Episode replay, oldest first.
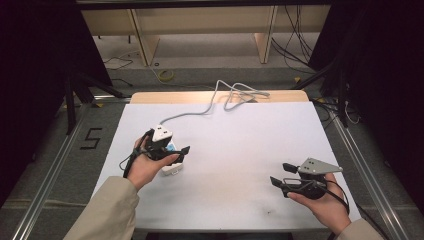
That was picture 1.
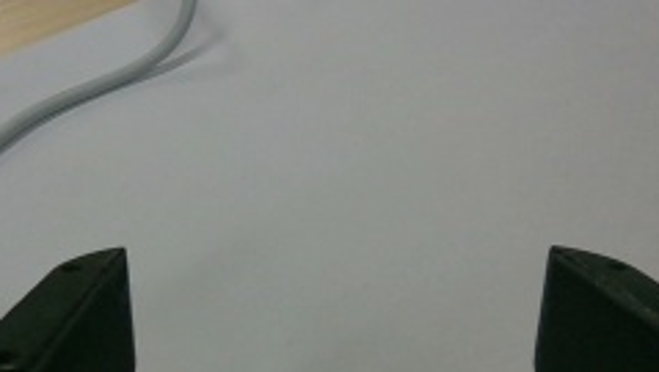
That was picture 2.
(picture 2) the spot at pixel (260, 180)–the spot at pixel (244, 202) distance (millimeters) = 14
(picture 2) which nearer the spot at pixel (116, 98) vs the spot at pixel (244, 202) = spot at pixel (244, 202)
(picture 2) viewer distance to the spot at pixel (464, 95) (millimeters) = 309
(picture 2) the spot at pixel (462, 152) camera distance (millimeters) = 282
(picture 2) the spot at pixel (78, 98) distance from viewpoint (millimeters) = 296
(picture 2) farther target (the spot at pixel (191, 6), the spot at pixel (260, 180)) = spot at pixel (191, 6)
